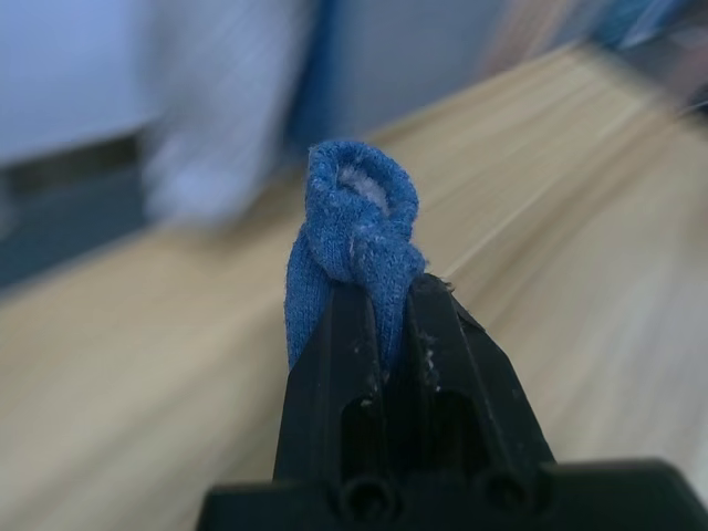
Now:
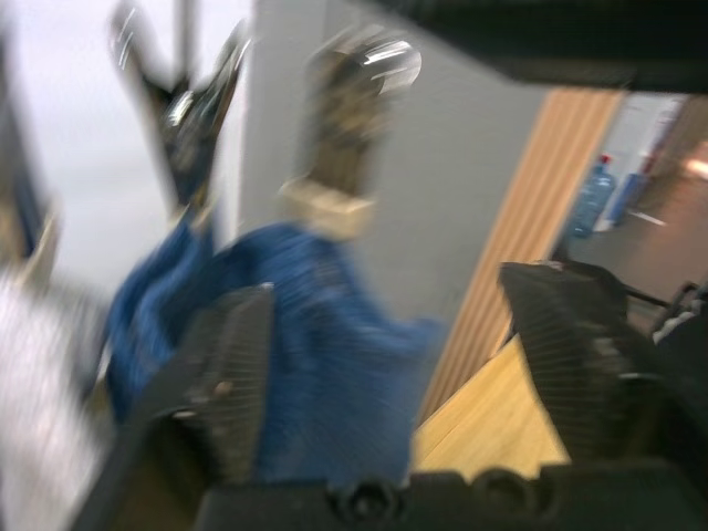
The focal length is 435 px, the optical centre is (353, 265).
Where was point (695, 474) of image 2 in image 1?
on the gripper
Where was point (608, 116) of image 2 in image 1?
out of view
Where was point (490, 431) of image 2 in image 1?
[534, 116]
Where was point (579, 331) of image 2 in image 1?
on the gripper
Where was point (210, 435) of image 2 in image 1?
on the gripper
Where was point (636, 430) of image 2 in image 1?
on the gripper
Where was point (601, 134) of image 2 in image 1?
out of view
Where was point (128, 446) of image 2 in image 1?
on the gripper
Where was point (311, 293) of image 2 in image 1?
moved
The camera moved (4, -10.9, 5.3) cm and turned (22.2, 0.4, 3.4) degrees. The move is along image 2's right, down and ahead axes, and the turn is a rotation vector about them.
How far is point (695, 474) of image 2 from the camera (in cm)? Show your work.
In image 1: it moves with the camera, so can't triangulate
Estimated depth ≈ 6.0 cm
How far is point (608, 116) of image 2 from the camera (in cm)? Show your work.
In image 1: out of view, so can't triangulate
Estimated depth ≈ 29.3 cm
